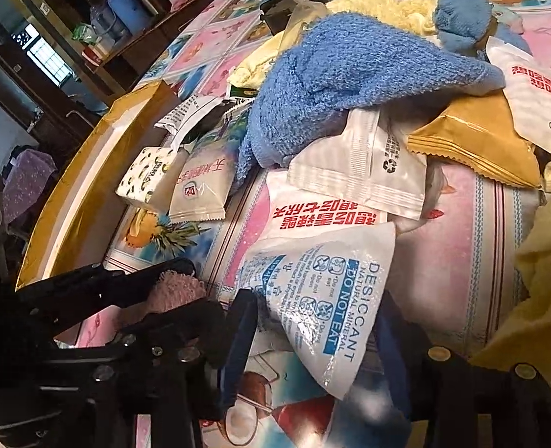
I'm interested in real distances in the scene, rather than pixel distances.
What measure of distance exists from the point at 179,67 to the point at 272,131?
0.371m

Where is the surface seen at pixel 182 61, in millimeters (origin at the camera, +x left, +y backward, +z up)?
(163, -436, 266)

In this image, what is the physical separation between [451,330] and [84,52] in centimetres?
237.0

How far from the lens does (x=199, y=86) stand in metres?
0.339

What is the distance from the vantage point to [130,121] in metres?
0.388

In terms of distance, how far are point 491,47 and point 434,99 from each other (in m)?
0.059

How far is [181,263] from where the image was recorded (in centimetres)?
17.8

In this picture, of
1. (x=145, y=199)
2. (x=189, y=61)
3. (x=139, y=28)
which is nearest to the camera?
(x=145, y=199)

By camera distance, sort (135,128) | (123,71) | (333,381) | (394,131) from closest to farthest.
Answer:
(333,381) → (394,131) → (135,128) → (123,71)

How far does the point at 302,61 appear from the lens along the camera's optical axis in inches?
5.31

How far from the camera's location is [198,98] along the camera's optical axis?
0.231 metres

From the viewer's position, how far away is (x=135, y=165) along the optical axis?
0.847 feet

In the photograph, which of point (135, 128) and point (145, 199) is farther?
point (135, 128)

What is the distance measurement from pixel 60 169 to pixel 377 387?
180.94 inches

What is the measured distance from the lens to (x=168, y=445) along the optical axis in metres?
0.049

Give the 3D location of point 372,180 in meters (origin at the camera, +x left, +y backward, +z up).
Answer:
(-0.044, -0.132, 0.020)

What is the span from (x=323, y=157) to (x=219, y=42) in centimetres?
37.9

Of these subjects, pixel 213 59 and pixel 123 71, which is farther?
pixel 123 71

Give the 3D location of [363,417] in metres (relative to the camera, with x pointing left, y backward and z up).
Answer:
(-0.034, -0.102, -0.081)

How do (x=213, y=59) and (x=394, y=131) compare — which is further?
(x=213, y=59)

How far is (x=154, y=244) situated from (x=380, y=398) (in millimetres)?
191

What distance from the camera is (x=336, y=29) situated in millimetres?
117

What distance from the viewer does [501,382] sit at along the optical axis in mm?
58
